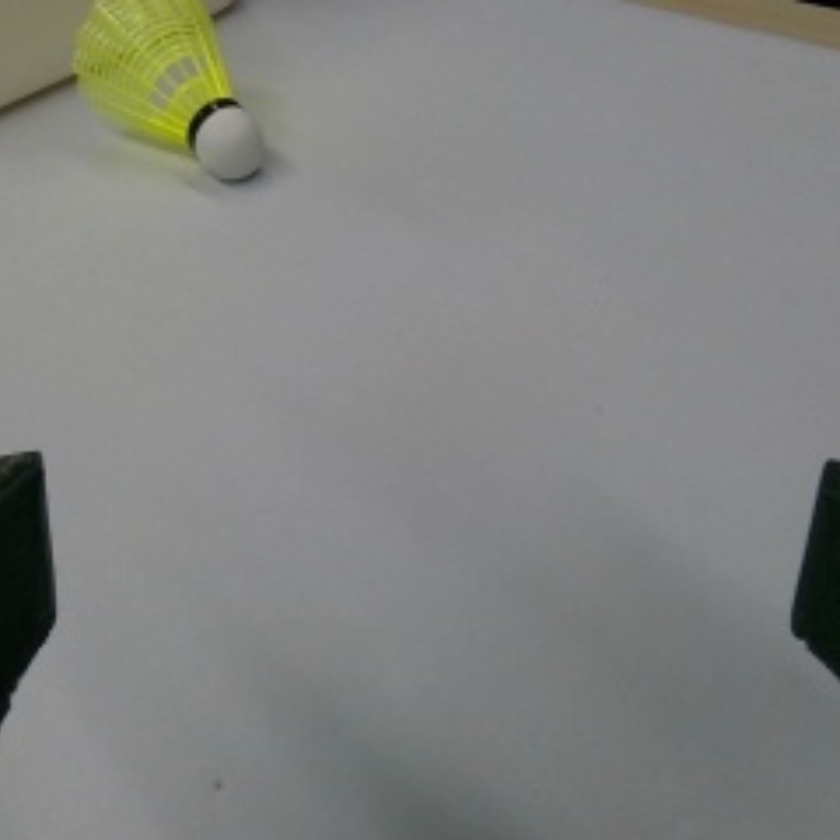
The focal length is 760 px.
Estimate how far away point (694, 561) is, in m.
0.17
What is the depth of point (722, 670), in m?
0.15
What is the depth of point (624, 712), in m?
0.15
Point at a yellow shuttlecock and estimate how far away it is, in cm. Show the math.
Location: (148, 57)
Edges: (109, 117), (224, 66)
Apparent size = √((224 - 109)² + (117 - 66)²) = 126 px
True size ≈ 5.3 cm
Distance from the camera = focal length · true size / apparent size = 760 · 5.3 / 126 = 32.0 cm
